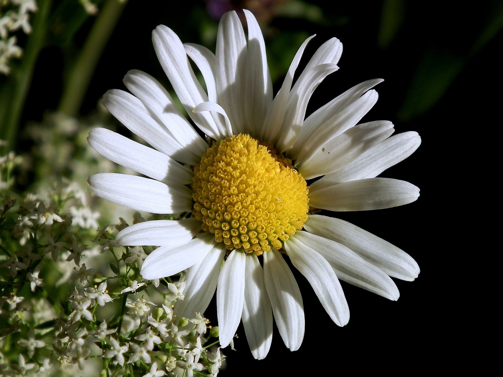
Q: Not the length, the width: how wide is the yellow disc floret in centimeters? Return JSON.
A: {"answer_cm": 1.5}
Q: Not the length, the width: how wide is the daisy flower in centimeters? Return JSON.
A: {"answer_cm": 4.2}
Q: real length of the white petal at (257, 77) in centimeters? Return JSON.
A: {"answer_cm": 1.6}
